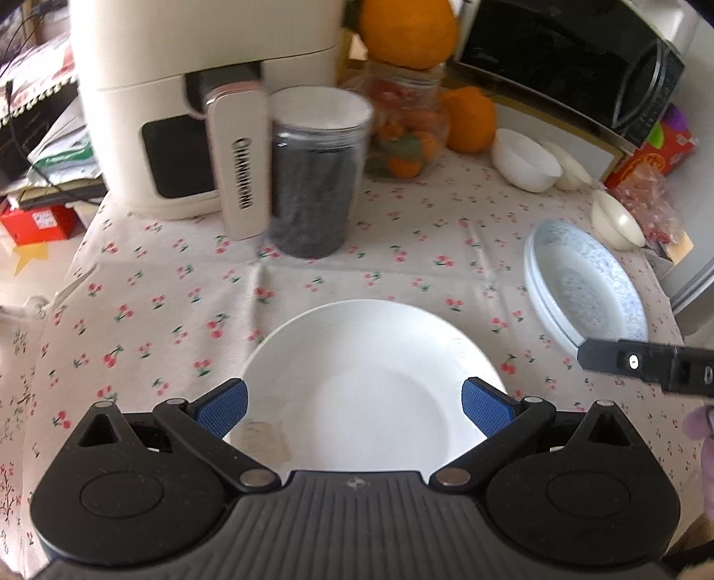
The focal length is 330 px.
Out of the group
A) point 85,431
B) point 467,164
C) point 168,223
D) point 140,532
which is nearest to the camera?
point 140,532

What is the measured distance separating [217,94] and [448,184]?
0.927ft

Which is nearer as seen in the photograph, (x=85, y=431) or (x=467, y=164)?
(x=85, y=431)

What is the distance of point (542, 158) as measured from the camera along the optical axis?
0.401 metres

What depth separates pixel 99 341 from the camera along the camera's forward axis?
192 mm

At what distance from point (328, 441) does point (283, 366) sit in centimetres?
5.4

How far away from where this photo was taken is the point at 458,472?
0.199 feet

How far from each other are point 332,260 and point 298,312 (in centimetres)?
5.7

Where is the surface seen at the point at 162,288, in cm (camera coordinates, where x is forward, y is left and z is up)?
(22.6, 14.8, 1.0)

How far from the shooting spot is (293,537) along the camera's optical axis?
43mm

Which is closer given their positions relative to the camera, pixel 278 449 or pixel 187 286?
pixel 278 449

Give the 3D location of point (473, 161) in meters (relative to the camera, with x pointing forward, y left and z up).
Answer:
(0.404, -0.162, 0.192)

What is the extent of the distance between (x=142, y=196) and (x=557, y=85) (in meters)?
0.556

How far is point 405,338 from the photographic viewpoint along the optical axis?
22.1cm

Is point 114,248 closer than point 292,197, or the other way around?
point 292,197

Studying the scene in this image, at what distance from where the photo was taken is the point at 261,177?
194mm

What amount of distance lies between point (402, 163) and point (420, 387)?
0.744 ft

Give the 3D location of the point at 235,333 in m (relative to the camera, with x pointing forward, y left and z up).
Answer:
(0.217, 0.081, -0.022)

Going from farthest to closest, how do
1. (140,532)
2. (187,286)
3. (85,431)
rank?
1. (187,286)
2. (85,431)
3. (140,532)

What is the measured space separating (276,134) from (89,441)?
0.178 meters

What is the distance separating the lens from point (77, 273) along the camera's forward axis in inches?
8.48

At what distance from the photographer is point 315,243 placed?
0.826ft

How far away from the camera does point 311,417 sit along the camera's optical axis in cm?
19.4
